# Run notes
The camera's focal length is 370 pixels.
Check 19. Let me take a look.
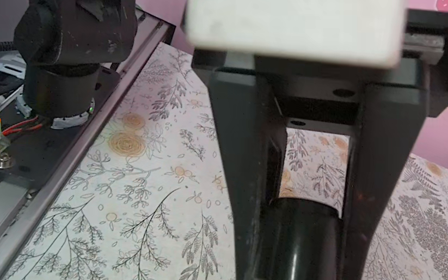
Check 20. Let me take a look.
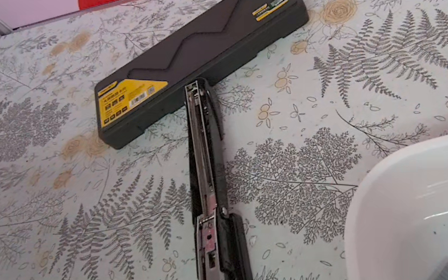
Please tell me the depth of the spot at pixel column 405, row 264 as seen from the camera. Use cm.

approx. 21.9 cm

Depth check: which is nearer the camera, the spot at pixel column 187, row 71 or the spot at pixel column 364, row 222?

the spot at pixel column 364, row 222

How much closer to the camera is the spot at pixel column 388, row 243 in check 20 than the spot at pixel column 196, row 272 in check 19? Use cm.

15.2 cm

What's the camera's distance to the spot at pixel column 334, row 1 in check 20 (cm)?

approx. 37.2 cm

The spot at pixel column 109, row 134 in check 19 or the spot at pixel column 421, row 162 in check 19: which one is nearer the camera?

the spot at pixel column 109, row 134 in check 19

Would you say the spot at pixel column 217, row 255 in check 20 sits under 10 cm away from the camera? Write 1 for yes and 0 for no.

0

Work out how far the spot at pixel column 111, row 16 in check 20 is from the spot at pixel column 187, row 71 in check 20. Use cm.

approx. 26.6 cm

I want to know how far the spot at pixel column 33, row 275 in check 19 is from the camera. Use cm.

approx. 32.5 cm

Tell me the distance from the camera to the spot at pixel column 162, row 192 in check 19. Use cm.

approx. 42.3 cm

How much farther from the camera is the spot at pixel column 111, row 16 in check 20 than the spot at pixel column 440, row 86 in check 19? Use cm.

47.5 cm

